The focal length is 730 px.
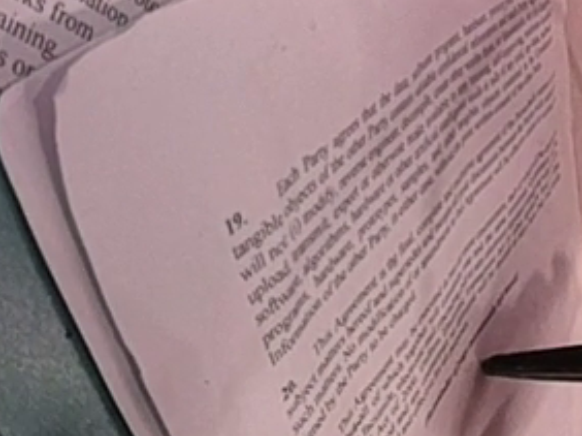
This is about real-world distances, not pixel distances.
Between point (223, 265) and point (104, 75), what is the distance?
3.8 cm

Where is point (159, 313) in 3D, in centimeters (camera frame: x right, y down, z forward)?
(-1.9, 1.4, 10.4)

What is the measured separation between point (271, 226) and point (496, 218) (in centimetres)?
10.5

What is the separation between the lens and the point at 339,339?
0.145 metres

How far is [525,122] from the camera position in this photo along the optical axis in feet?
0.718

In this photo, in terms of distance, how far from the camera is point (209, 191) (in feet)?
0.360

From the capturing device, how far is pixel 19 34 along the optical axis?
8.4 centimetres

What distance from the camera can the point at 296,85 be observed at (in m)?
0.124

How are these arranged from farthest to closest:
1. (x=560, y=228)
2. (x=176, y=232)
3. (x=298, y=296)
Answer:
(x=560, y=228) → (x=298, y=296) → (x=176, y=232)

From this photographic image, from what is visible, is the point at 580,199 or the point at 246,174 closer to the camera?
the point at 246,174

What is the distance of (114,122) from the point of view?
9.2 centimetres

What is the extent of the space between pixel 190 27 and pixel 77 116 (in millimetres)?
24

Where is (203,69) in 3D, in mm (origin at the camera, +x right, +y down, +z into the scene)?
(-13, -22, 105)

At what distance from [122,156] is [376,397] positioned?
0.092 metres

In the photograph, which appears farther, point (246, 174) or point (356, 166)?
point (356, 166)

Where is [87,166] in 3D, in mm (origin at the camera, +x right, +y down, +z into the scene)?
(-26, -7, 90)

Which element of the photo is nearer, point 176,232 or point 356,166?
point 176,232

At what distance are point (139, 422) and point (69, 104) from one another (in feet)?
0.157

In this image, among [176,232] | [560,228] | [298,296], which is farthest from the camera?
[560,228]

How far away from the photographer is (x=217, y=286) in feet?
0.375

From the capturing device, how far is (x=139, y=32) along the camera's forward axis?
9.4 centimetres

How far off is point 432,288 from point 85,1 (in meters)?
0.115

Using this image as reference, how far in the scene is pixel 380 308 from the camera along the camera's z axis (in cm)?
15.8
